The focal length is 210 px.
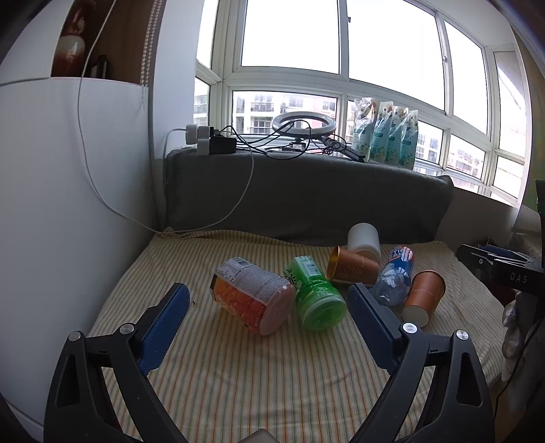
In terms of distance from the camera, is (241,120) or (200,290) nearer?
(200,290)

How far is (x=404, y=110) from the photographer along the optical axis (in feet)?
1.74

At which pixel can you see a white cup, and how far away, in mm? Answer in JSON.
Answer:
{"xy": [363, 238], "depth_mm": 381}

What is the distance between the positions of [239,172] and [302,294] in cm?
30.9

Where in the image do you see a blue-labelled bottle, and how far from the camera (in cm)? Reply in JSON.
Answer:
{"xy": [395, 276], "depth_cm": 28.6}

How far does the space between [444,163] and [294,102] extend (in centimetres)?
119.3

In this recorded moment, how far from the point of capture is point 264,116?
1122mm

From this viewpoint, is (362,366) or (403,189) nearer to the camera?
(362,366)

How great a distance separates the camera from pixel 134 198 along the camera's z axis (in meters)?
0.42

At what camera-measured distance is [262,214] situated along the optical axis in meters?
0.50

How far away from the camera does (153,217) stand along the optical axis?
51.3 cm

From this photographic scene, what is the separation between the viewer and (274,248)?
0.46 meters

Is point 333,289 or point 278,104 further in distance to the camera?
point 278,104

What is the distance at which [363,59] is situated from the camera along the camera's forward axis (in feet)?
2.97

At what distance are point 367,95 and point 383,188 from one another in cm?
91.8

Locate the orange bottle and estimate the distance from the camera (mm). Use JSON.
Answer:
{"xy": [252, 296], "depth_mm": 236}

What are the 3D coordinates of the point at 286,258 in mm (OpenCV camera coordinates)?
(37, 67, 429)

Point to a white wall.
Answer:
[68, 204]

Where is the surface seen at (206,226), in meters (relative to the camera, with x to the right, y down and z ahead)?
(-0.157, 0.000, 0.513)

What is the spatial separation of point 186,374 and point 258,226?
0.37 meters

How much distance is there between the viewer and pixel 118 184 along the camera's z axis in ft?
1.16
